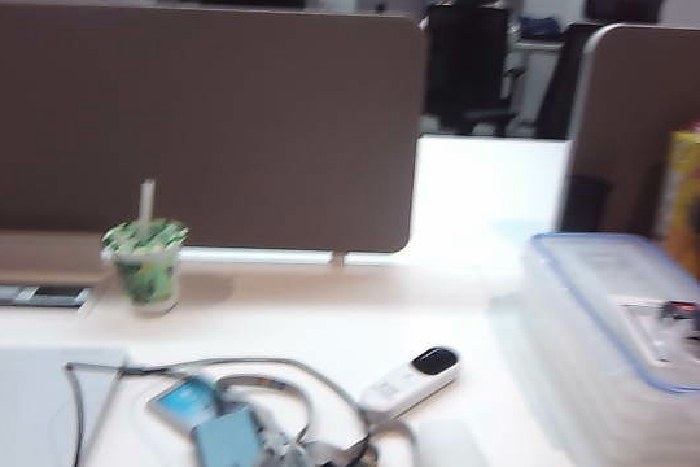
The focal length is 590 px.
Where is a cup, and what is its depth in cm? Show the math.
Location: (143, 258)
Edge pixels: (145, 236), (145, 311)
Apparent size = 311 - 236 = 75 px
Actual size ~ 9.2 cm
Distance = focal length * actual size / apparent size = 590 * 9.2 / 75 = 72.4 cm
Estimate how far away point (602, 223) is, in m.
0.773
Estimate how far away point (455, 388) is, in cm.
61.1
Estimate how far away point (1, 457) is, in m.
0.486
